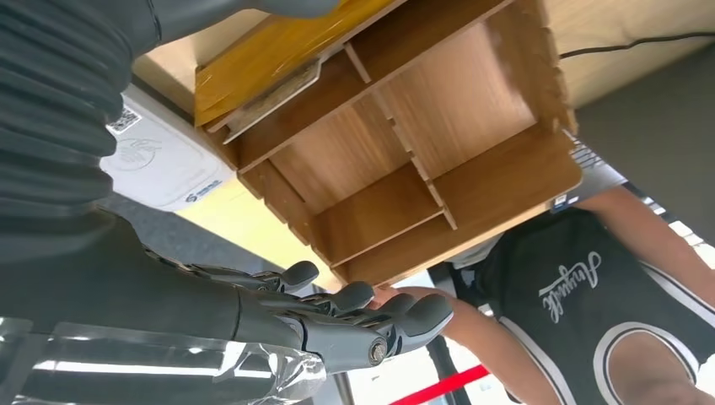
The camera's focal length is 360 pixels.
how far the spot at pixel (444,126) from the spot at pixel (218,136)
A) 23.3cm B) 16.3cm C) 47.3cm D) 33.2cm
B)
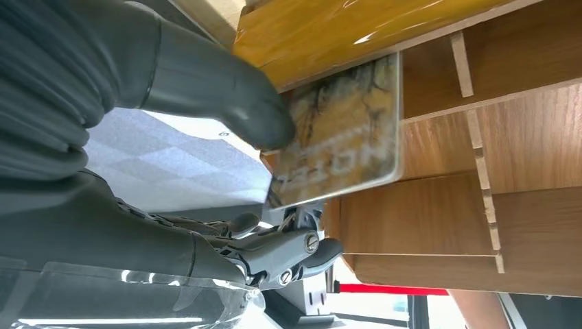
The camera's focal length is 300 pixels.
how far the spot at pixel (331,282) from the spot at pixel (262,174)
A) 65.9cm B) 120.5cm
B)
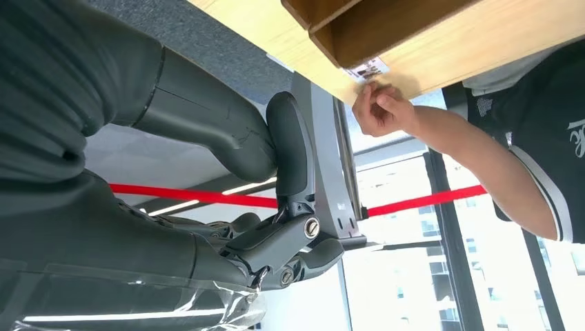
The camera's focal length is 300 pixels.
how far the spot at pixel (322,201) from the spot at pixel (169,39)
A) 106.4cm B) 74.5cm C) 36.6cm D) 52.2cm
A)
